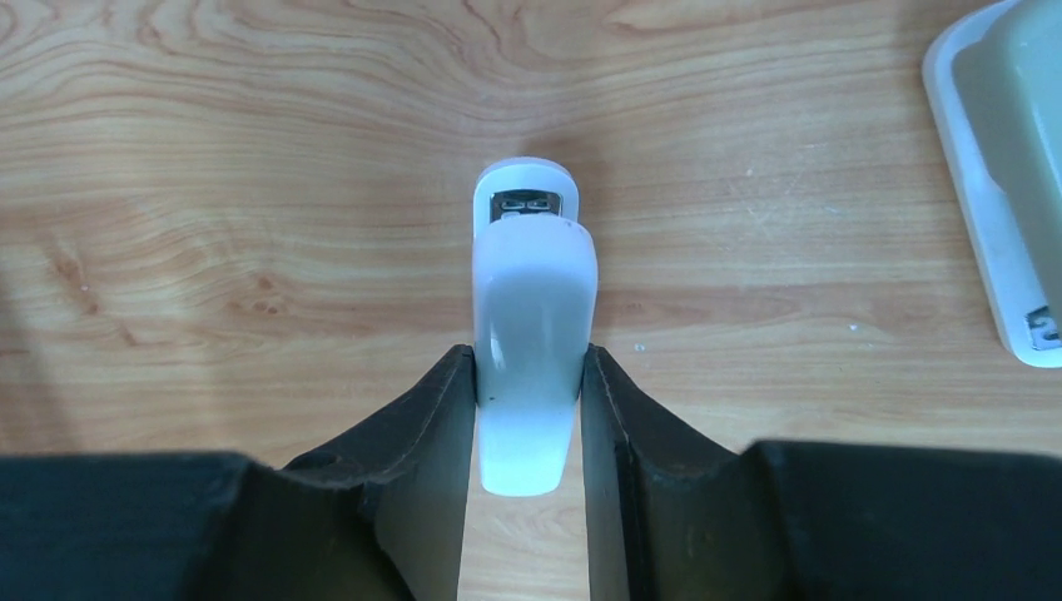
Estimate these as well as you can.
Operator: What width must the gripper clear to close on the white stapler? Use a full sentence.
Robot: The white stapler has a width of 2.7 cm.
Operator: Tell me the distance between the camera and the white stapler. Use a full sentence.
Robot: The camera depth at the white stapler is 12.0 cm.
